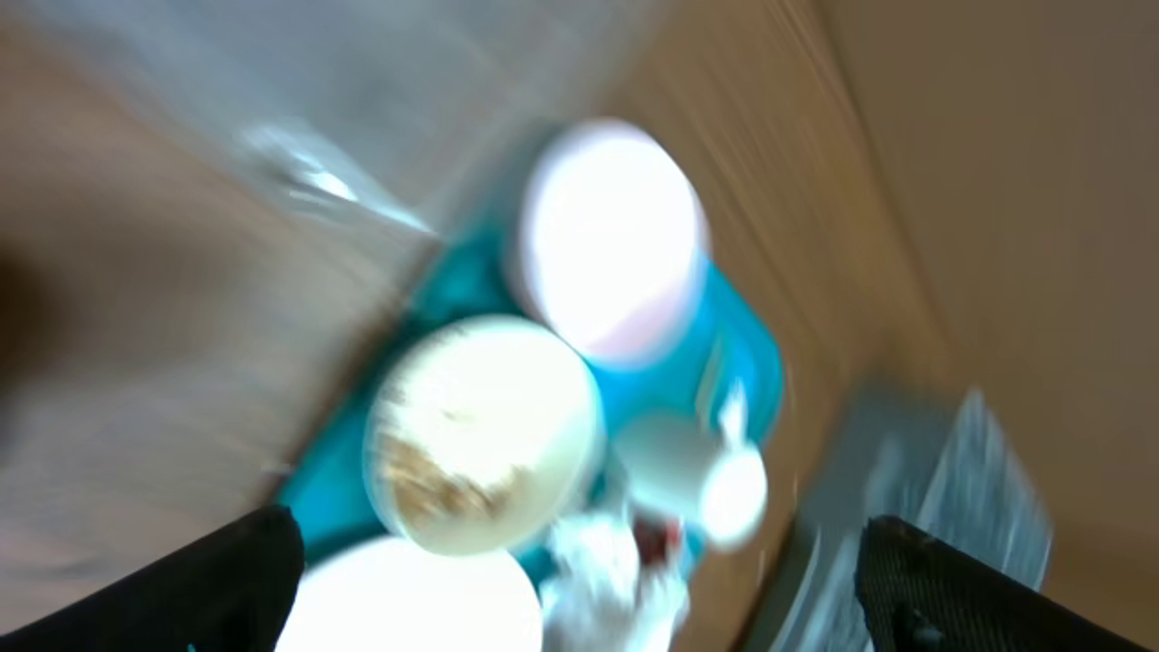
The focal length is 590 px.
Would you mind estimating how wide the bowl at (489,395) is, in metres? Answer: 0.122 m
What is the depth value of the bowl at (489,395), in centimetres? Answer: 31.2 cm
